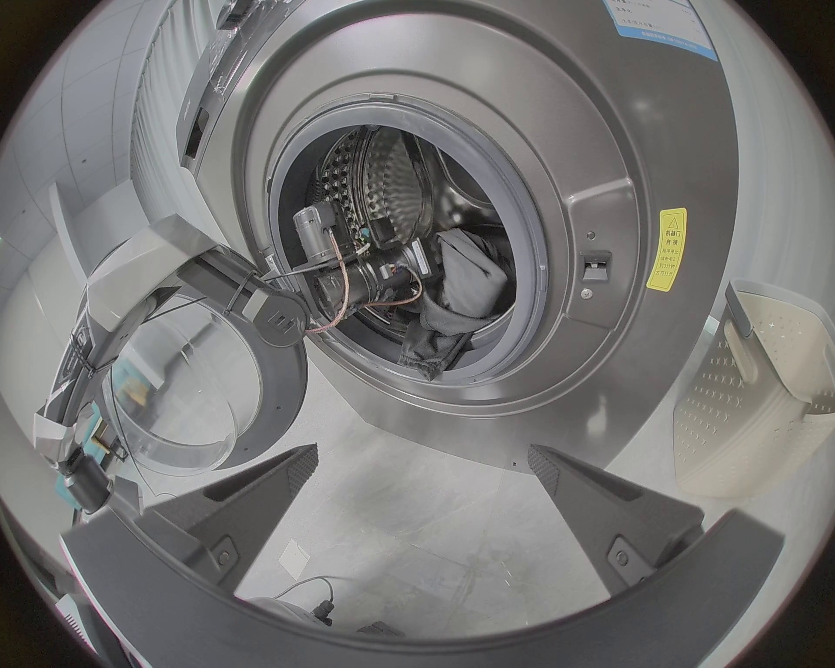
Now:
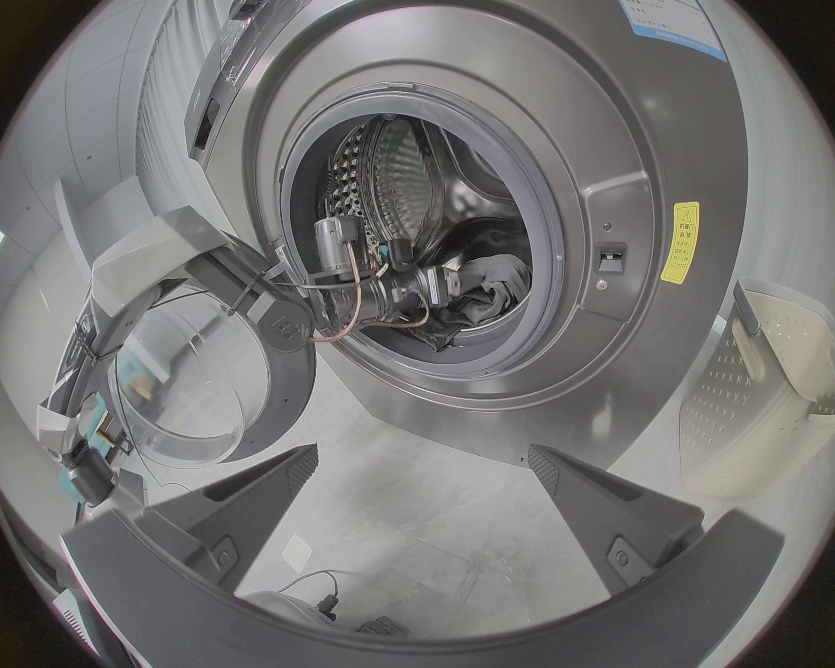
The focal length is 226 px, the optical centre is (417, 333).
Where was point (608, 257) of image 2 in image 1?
[593, 266]
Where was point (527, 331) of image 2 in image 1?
[513, 339]
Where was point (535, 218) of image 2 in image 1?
[518, 228]
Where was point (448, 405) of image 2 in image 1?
[439, 411]
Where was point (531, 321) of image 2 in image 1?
[517, 329]
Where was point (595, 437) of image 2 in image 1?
[590, 438]
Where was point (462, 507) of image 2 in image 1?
[456, 512]
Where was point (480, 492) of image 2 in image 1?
[474, 497]
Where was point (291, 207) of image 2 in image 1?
[279, 217]
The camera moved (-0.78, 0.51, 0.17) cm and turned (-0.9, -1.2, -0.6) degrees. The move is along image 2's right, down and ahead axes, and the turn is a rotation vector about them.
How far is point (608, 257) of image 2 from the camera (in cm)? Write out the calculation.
In image 1: (593, 266)
Lens distortion: too large to triangulate
Estimated depth ≈ 12.0 cm
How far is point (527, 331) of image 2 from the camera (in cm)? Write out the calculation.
In image 1: (513, 339)
Lens distortion: small
With the camera's turn undone = (513, 339) rotated by (0.9, 1.2, 0.6) degrees = (519, 337)
Parallax in x = 519 − 527 = -8 px, too small to triangulate
Estimated depth ≈ 19.0 cm
